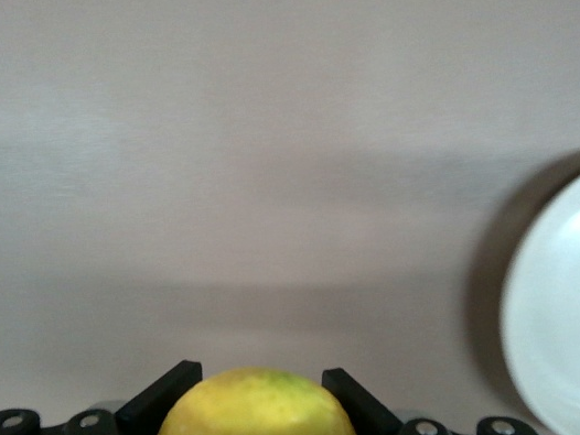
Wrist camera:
Input: Report the depth value at pixel <334, 82>.
Output: 249 mm
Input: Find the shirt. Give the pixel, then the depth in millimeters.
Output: I'd need a view that shows the shirt, and this one doesn't.
Input: Check whether the camera can see a lemon. True or false?
Output: true
